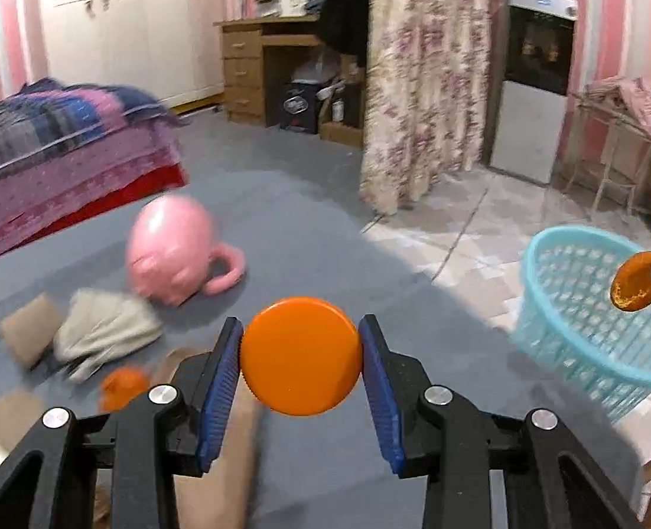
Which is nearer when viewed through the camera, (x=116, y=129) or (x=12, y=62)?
(x=116, y=129)

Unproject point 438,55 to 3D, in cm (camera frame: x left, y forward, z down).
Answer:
(-40.7, 108.1, -71.6)

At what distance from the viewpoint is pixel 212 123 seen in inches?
94.41

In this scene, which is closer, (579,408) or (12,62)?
(579,408)

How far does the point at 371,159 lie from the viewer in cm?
119.6

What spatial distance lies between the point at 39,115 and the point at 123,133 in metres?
0.315

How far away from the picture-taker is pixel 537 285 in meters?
0.311

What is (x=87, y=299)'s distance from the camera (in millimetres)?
264

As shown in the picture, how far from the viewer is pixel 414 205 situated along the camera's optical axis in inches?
57.53

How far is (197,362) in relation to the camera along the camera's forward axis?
0.093m

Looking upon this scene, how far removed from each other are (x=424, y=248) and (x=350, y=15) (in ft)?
3.613

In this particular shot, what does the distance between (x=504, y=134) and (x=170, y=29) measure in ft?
8.048

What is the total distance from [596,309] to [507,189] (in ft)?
4.501

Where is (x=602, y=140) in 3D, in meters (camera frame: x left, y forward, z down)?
(-1.596, 1.538, -0.653)

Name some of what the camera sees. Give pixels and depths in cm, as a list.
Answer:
- tan roll [28, 330]: 21.8 cm
- flat orange lid [300, 355]: 10.6 cm
- pink pig mug [174, 252]: 27.3 cm
- table [324, 239]: 37.8 cm
- folded grey-beige cloth [104, 330]: 24.1 cm

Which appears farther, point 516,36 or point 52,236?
point 516,36

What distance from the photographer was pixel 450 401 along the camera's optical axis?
75mm

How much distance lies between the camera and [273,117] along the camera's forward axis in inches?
89.12
